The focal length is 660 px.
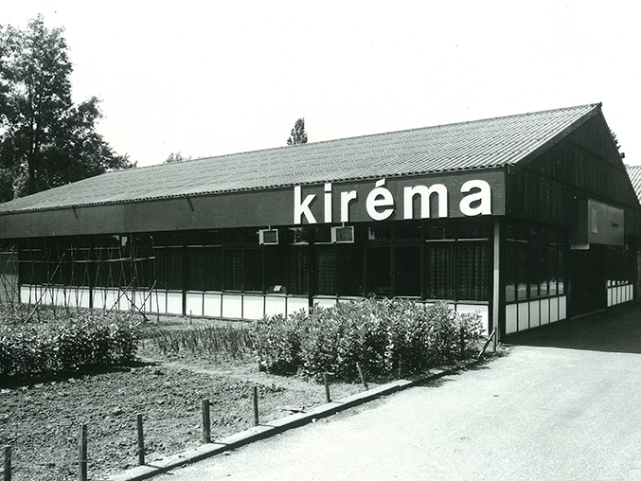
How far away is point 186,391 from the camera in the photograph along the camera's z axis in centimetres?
1019

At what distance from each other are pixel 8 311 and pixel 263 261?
8.61m

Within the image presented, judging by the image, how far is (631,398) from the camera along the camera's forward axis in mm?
9774

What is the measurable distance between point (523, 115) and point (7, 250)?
22238mm

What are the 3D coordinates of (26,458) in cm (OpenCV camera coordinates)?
(-301, 224, 680)

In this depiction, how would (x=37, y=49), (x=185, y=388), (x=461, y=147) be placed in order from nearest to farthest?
1. (x=185, y=388)
2. (x=461, y=147)
3. (x=37, y=49)

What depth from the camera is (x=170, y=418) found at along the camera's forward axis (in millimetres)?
8566

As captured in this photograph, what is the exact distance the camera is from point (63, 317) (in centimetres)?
1536

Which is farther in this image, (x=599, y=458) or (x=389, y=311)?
(x=389, y=311)

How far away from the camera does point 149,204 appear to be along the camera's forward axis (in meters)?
22.5

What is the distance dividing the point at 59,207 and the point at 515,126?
56.0 feet

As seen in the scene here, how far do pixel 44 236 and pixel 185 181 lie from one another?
605cm

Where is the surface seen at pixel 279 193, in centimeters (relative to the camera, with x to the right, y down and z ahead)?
(-117, -135, 1908)

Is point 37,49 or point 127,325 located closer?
point 127,325

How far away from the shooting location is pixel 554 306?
68.6 ft

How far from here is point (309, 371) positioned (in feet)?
37.1

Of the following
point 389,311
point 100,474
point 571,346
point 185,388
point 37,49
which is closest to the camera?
point 100,474

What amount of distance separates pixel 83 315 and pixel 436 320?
7030 millimetres

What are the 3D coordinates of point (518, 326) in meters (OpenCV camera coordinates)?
(5.22, 2.26, 17.65)

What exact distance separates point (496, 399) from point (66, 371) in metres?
7.28

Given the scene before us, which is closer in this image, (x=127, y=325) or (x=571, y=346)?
(x=127, y=325)

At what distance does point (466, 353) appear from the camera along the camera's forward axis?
13.4 meters

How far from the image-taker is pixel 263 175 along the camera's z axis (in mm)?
22775
